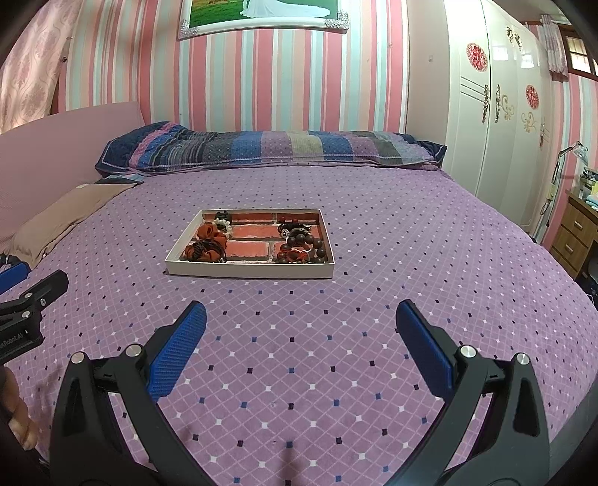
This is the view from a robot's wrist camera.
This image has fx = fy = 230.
The shallow white tray at x=247, y=270 is how far from the camera?
Roughly 0.409 meters from the viewpoint.
The spot at x=339, y=364 and the spot at x=345, y=62: which of them is farther from the lens?
Looks like the spot at x=345, y=62.
Let me know the depth of the spot at x=444, y=340.
0.071 meters or so.
Who is nearer to the camera, the spot at x=322, y=311 or the spot at x=219, y=369?
The closer one is the spot at x=219, y=369.
